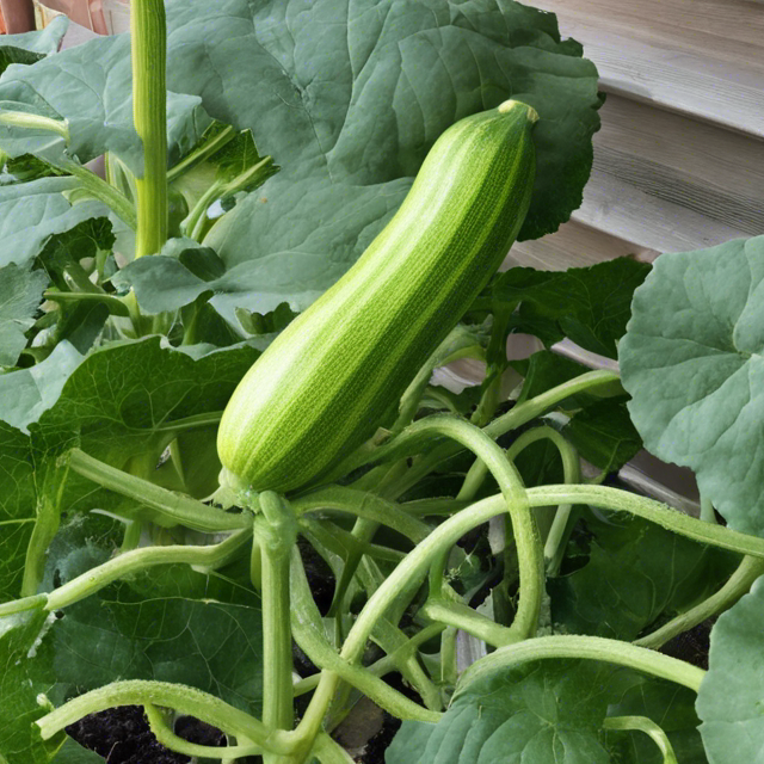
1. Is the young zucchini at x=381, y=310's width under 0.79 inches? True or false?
False.
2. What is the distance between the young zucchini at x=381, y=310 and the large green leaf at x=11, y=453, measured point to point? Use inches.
6.5 inches.
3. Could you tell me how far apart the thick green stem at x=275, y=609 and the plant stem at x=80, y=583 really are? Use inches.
3.3 inches.
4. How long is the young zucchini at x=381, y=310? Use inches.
8.0 inches.
